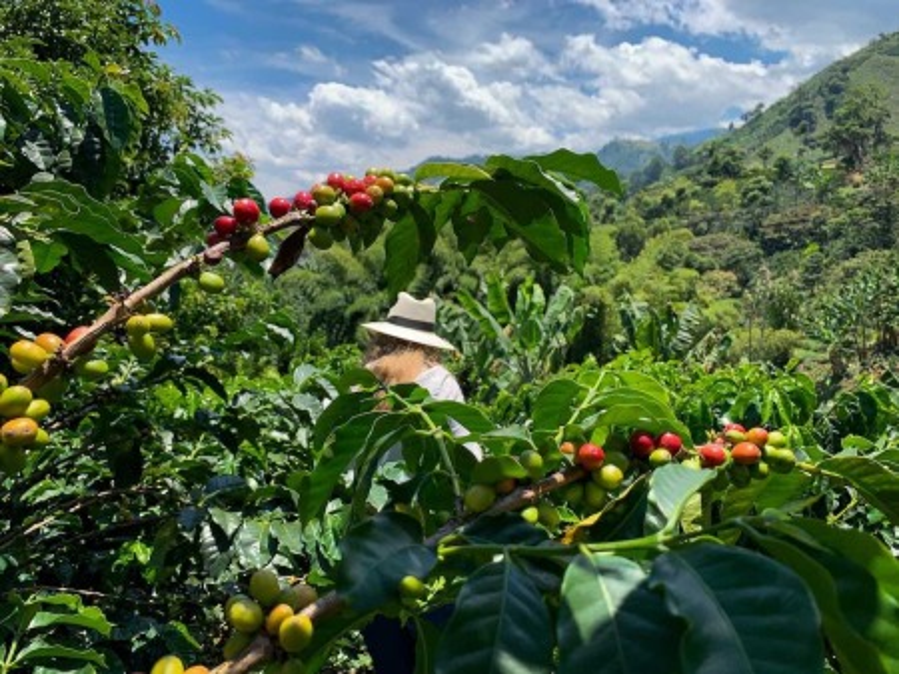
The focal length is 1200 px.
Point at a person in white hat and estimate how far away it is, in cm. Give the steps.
Pixel: (406, 365)
Edge pixels: (398, 673), (414, 301)
Apparent size = sqrt((414 - 398)^2 + (673 - 301)^2) = 372 px
Real size ≈ 125.5 cm
Distance from the camera = focal length * real size / apparent size = 1200 * 125.5 / 372 = 404.8 cm
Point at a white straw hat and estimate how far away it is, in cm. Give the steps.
Pixel: (410, 323)
Edge pixels: (364, 323), (454, 347)
Apparent size = sqrt((454 - 364)^2 + (347 - 323)^2) = 93 px
Real size ≈ 32.6 cm
Distance from the camera = focal length * real size / apparent size = 1200 * 32.6 / 93 = 420.6 cm
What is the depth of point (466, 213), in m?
2.393
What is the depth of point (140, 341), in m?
2.096
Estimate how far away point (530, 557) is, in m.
1.922
